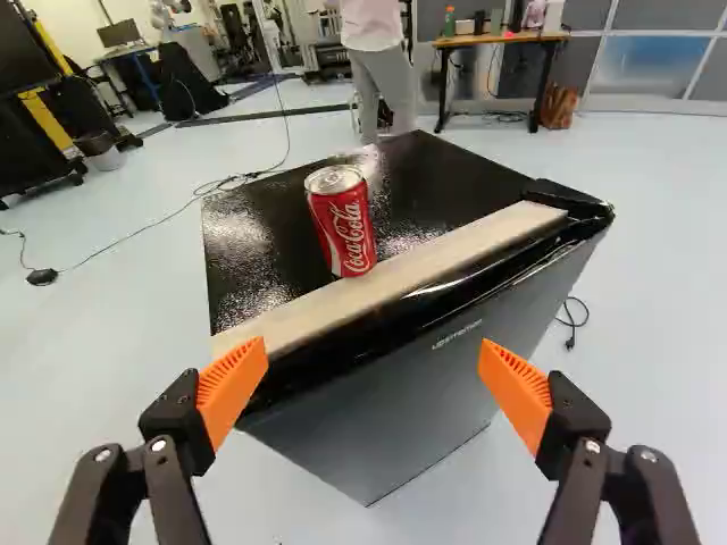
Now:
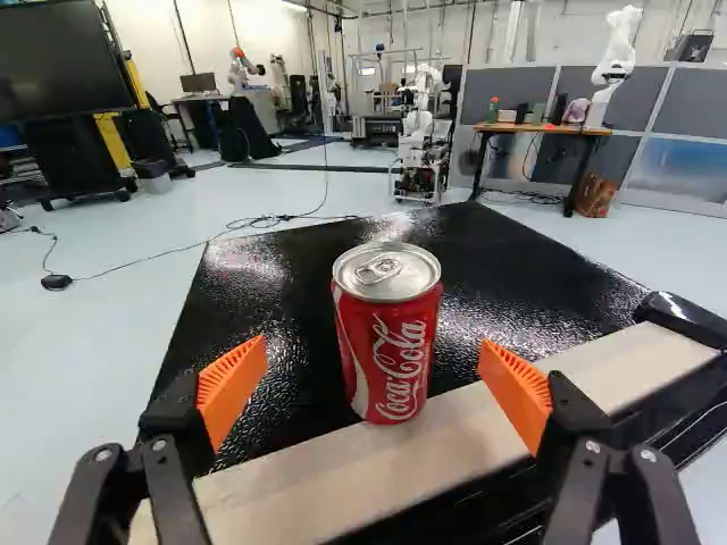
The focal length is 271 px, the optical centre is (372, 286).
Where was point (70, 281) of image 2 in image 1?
[56, 273]
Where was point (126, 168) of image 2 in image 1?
[69, 148]
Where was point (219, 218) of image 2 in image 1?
[184, 186]
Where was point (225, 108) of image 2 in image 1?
[156, 59]
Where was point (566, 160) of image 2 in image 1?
[528, 71]
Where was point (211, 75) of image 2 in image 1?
[131, 22]
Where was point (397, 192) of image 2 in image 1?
[361, 130]
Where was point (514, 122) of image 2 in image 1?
[472, 33]
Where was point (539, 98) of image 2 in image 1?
[496, 2]
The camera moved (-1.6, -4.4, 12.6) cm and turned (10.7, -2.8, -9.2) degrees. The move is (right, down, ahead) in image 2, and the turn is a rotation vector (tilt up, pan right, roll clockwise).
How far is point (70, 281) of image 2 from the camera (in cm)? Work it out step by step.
Match in image 1: (56, 273)
Lens distortion: too large to triangulate
Depth ≈ 174.1 cm
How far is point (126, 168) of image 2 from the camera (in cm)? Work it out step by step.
Match in image 1: (69, 148)
Lens distortion: too large to triangulate
Depth ≈ 368.6 cm
